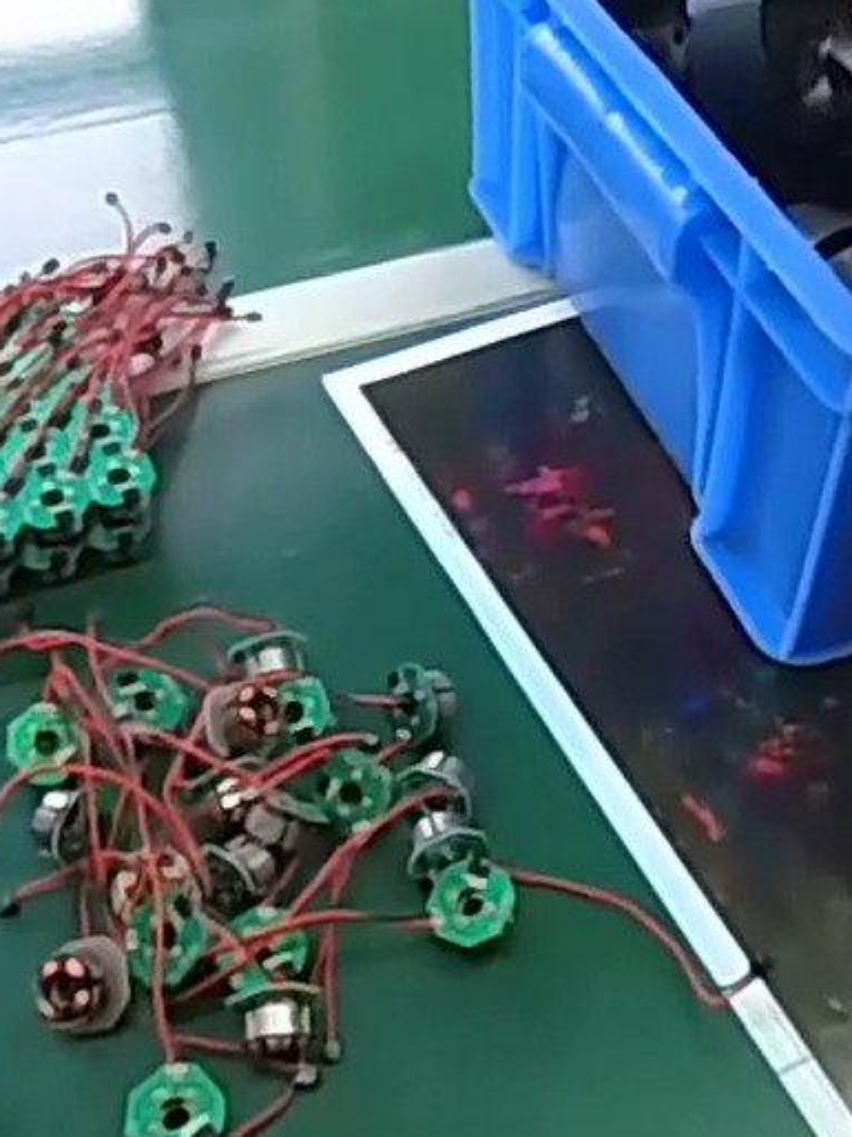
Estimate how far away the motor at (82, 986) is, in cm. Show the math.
Edge pixels: (82, 937), (83, 1038)
True span ≈ 2.3 cm
Span in pixels = √((83 - 82)² + (1038 - 937)²) = 101 px
Focal length ≈ 1460 px
Distance = focal length × true span / span in pixels = 1460 × 2.3 / 101 = 33.2 cm
